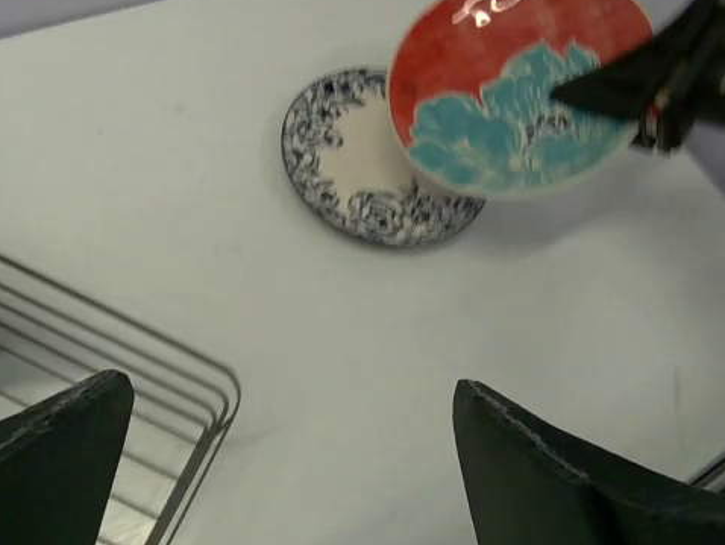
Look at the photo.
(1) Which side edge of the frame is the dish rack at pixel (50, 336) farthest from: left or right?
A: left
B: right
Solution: B
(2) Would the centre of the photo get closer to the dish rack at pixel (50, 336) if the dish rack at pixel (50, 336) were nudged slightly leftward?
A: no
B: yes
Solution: A
